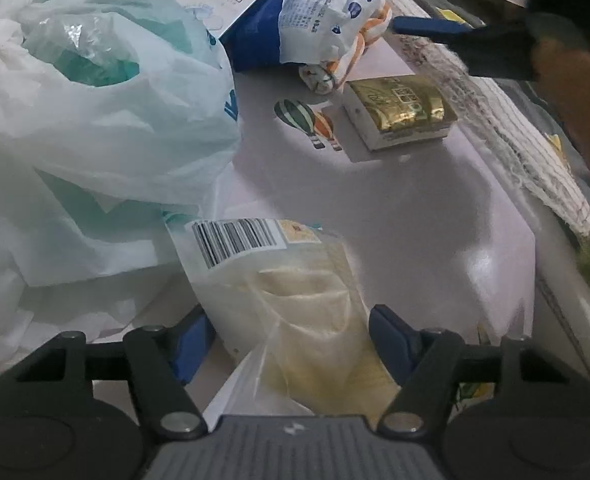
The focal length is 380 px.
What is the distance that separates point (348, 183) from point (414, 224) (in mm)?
50

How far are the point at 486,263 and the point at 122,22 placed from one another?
0.837 feet

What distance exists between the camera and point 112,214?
0.122 metres

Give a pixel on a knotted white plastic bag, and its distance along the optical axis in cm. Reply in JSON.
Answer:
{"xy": [36, 121], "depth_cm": 8.4}

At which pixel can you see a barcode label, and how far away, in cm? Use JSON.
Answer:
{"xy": [237, 240], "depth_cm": 13.4}

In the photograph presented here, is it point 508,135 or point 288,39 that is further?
point 508,135

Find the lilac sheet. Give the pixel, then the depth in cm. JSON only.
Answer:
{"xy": [415, 207], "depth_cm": 24.1}

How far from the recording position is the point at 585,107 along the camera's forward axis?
0.150 meters

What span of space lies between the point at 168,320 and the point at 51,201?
76mm

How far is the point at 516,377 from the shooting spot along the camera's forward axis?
0.229 feet

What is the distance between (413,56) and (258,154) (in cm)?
22.0

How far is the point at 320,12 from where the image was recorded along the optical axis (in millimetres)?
213

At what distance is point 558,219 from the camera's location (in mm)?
276

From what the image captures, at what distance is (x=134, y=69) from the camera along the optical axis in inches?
4.27

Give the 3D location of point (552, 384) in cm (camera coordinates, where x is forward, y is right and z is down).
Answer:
(6.4, 5.6, 3.2)

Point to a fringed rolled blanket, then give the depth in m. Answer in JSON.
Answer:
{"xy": [501, 116], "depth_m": 0.304}

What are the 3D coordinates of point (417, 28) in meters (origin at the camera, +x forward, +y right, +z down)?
(0.225, 0.086, -0.147)

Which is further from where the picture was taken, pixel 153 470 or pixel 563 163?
pixel 563 163

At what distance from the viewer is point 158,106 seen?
0.344 ft

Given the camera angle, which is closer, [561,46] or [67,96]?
[67,96]

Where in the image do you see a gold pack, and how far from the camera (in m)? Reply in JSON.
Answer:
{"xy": [400, 111], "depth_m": 0.245}

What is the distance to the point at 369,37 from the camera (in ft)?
0.935
